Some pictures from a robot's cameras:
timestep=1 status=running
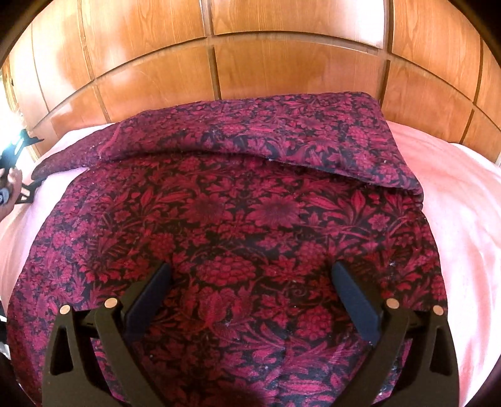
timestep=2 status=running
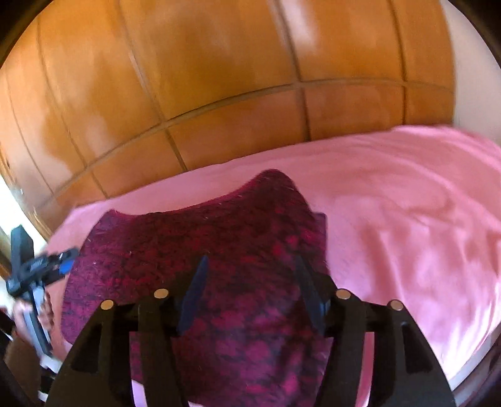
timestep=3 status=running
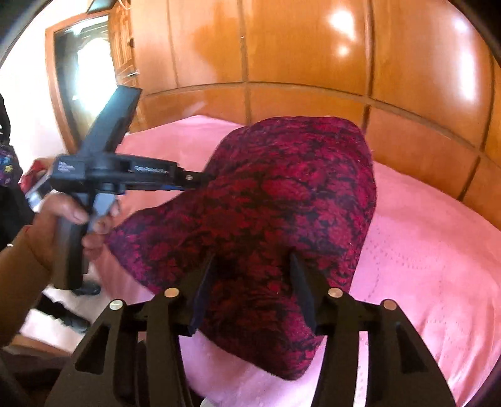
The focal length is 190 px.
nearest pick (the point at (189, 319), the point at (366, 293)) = the point at (189, 319)
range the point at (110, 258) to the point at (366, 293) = 35.3 cm
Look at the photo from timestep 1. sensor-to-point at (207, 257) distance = 12.1 cm
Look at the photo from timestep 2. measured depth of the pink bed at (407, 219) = 20.7 cm
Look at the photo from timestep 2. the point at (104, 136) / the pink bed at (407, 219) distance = 75.3 cm
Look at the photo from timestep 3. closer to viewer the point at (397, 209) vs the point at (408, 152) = the point at (397, 209)
